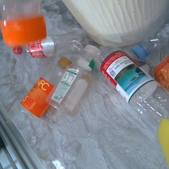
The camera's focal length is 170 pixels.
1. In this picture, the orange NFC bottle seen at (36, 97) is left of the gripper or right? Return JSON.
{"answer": "left"}
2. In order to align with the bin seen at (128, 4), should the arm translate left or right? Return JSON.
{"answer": "right"}
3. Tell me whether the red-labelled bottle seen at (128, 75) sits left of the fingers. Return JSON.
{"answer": false}
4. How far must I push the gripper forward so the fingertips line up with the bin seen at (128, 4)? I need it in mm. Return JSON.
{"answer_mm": 241}
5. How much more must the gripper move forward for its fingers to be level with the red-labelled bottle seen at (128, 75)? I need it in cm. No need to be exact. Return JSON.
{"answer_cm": 20}
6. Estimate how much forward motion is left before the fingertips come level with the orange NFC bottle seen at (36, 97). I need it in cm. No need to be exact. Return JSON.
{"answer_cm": 24}
